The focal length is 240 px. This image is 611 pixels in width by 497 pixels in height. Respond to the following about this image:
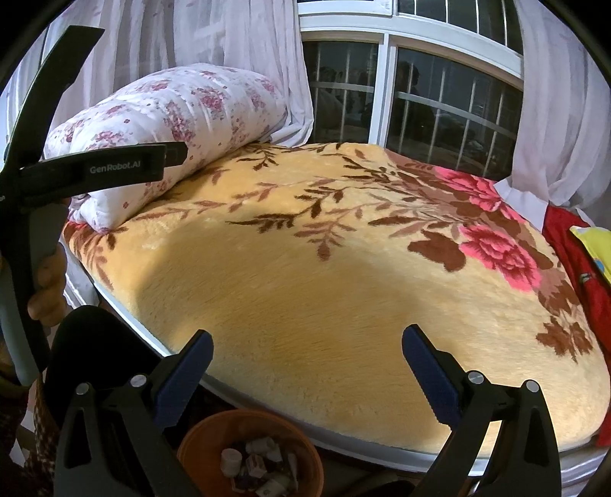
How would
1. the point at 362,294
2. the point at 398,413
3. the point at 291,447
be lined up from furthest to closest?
the point at 291,447
the point at 362,294
the point at 398,413

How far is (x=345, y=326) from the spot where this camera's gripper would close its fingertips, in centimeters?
6.9

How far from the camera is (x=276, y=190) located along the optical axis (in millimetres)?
415

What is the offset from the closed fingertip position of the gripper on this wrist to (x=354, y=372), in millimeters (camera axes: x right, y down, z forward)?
(34, 44, 32)

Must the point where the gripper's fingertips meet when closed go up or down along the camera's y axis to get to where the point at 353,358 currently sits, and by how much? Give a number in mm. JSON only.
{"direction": "down", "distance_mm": 35}

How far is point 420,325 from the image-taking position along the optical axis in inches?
7.57

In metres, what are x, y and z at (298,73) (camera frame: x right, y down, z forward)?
(-0.027, -0.575, 0.532)

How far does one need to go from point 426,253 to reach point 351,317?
0.648ft

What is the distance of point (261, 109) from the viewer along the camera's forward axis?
0.538 m

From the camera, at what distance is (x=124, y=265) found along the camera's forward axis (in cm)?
23.1

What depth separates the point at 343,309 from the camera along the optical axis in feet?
0.669

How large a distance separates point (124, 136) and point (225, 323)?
0.334 m

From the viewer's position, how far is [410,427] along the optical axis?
5.24 inches

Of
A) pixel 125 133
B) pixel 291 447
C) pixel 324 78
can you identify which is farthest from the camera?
pixel 324 78

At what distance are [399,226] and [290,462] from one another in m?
0.573

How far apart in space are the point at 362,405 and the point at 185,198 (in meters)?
0.453

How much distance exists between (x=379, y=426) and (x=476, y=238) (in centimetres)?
37.4

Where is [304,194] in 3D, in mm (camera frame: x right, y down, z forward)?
(-5, -129, 412)

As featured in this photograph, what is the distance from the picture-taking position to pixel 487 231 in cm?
37.1

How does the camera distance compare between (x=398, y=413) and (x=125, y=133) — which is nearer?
(x=398, y=413)

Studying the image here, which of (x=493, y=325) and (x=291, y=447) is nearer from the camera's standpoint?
(x=493, y=325)

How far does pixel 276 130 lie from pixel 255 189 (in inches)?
15.67

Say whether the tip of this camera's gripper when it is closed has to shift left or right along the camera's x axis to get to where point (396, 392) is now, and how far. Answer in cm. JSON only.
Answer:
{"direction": "right", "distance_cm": 6.5}

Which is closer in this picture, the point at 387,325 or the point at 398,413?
the point at 398,413

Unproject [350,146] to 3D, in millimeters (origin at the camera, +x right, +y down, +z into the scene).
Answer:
(125, -348, 623)

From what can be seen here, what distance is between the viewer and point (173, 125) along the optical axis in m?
0.323

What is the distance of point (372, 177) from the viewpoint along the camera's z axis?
0.507 meters
